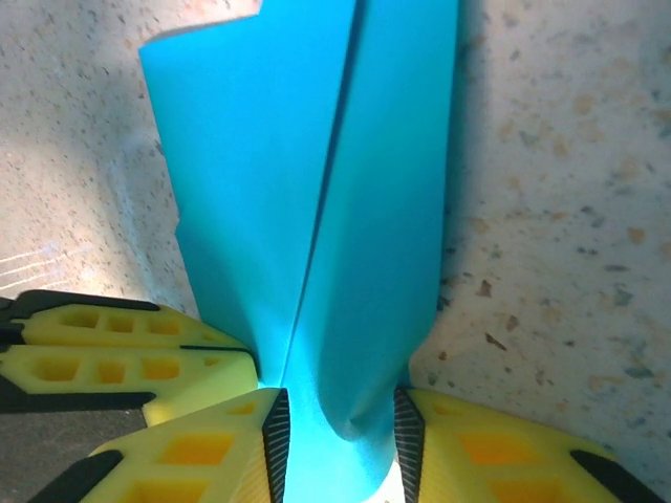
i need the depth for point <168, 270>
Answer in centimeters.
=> Approximately 15.3 cm
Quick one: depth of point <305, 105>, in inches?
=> Approximately 3.1 in
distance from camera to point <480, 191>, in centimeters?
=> Approximately 6.5 cm
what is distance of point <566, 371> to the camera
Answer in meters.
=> Approximately 0.066 m
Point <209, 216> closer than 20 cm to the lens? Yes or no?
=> Yes
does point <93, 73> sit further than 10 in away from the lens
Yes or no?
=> No
